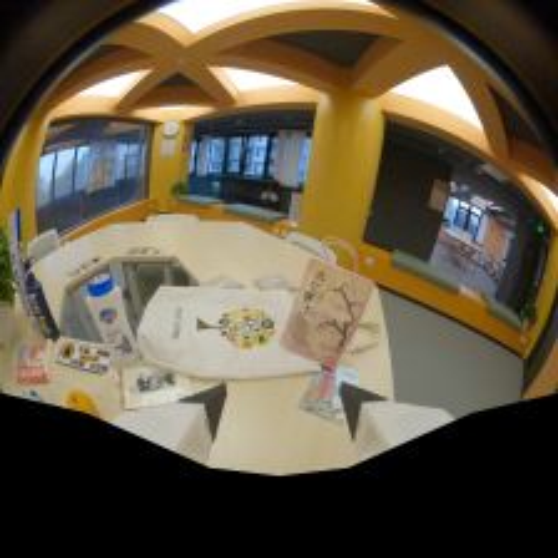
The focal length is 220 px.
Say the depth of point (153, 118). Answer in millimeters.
About 2695 mm.

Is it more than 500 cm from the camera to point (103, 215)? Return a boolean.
False

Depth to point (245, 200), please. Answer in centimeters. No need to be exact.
About 498 cm.

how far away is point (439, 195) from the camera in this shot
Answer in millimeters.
About 2976 mm.

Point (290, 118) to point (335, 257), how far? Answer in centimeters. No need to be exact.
About 360 cm.

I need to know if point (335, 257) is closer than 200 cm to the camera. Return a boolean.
True

